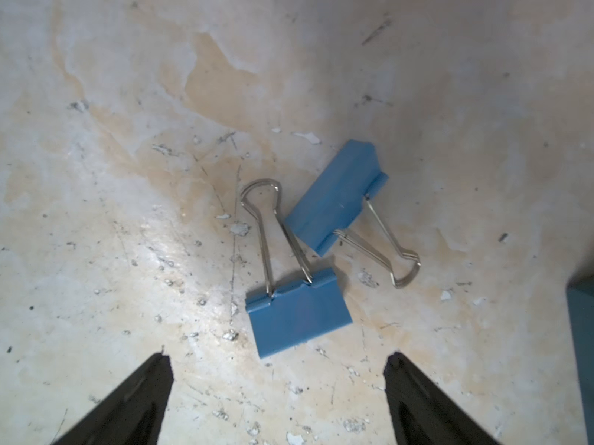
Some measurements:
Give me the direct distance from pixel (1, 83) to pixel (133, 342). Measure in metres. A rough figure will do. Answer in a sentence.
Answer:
A string stretched from pixel (1, 83) to pixel (133, 342) would measure 0.13 metres.
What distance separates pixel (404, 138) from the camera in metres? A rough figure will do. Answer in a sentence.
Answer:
The depth of pixel (404, 138) is 0.13 metres.
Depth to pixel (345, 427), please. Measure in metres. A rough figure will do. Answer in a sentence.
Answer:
Measured from the camera, pixel (345, 427) is 0.17 metres away.
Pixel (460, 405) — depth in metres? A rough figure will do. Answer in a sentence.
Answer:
Pixel (460, 405) lies at roughly 0.18 metres from the camera.
